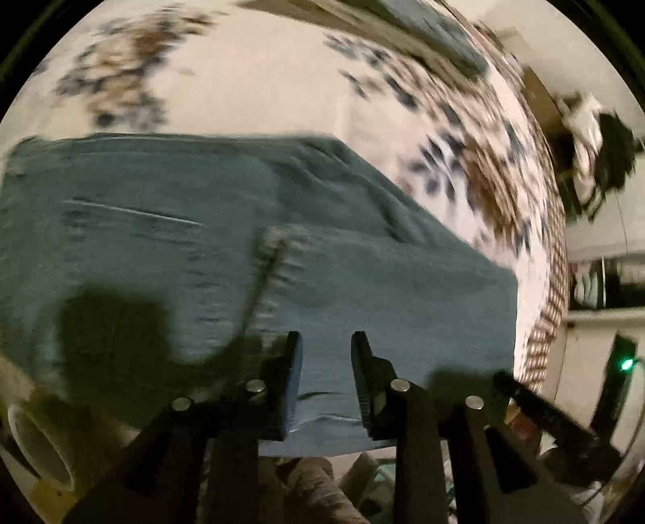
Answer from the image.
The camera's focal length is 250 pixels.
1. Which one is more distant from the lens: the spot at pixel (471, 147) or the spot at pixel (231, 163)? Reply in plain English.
Farther: the spot at pixel (471, 147)
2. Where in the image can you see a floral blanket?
(250, 84)
